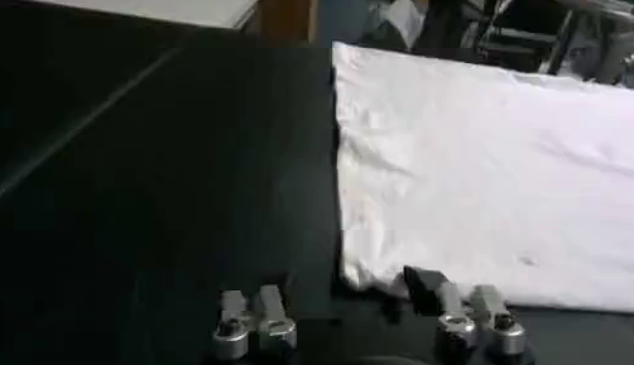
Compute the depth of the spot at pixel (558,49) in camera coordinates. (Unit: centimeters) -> 237.6
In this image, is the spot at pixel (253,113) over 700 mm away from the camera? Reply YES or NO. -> NO.
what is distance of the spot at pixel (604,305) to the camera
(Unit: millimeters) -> 244
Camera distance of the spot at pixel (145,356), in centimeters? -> 19.2
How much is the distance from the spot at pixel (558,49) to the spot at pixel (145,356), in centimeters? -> 278.7
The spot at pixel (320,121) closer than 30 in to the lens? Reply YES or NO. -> YES.
